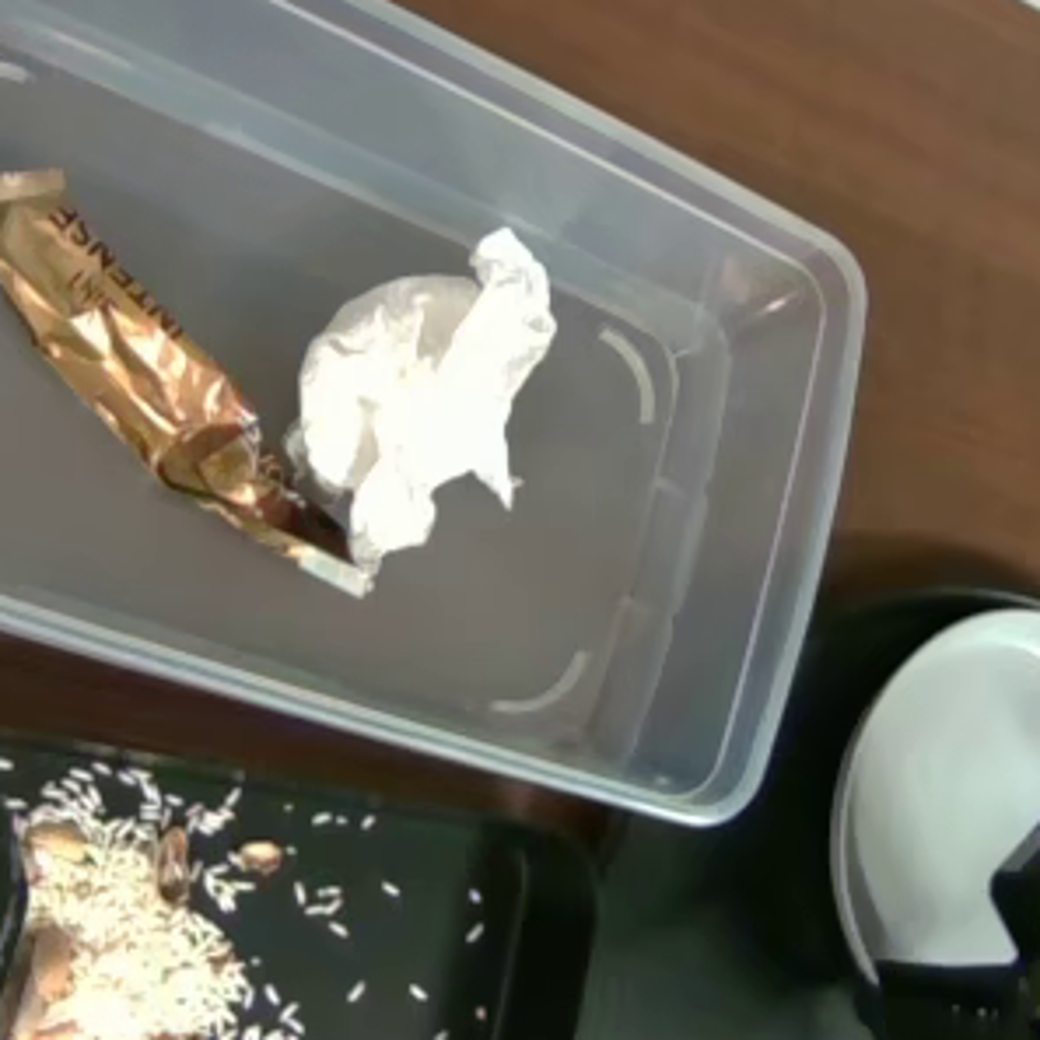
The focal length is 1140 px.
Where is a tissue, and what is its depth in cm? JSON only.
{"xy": [425, 355], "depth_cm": 36.2}
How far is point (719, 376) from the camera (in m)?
0.45
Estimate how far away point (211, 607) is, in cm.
36.4
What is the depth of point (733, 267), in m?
0.40
